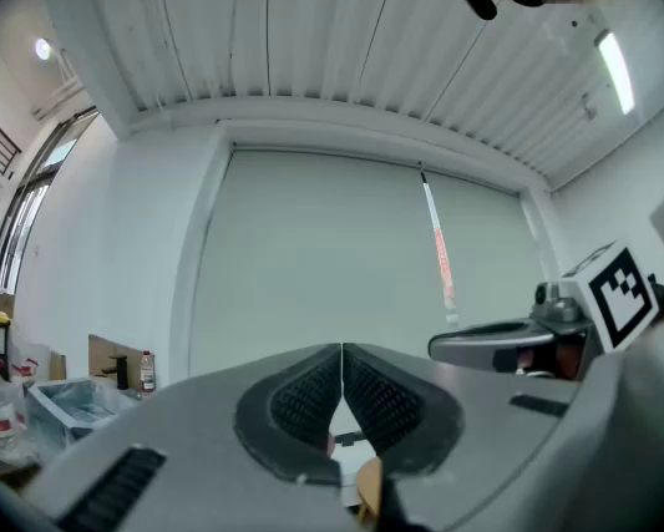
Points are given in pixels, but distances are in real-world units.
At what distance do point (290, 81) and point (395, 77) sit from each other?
87.7cm

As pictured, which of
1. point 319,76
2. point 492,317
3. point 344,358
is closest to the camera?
point 344,358

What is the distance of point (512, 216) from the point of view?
1.76 metres

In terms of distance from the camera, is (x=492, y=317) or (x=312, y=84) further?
(x=492, y=317)

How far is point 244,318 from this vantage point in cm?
104.8

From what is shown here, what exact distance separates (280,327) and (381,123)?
1.81 meters

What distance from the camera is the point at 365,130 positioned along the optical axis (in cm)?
136.7

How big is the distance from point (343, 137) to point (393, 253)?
107.0 cm

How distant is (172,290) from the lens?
33.20 inches

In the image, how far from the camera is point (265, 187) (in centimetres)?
131.2

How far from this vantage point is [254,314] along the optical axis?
106.6 cm

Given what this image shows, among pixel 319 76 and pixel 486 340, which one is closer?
pixel 486 340

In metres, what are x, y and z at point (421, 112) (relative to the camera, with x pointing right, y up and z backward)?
(0.864, 1.462, -1.345)

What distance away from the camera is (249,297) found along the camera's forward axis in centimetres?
108.7

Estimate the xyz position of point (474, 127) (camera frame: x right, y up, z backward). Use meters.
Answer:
(1.527, 1.452, -1.382)

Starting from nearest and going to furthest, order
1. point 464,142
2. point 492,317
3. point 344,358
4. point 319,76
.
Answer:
point 344,358 → point 319,76 → point 492,317 → point 464,142

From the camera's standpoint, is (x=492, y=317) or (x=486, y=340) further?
(x=492, y=317)

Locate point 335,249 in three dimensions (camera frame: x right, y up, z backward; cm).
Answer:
(2.5, 11.0, -126.8)

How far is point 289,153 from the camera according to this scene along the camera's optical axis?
144.4 cm

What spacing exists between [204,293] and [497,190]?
327.4 cm

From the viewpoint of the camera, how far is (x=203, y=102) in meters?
1.11

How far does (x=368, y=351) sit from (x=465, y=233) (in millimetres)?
1906

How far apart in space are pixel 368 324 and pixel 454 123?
210.9 cm
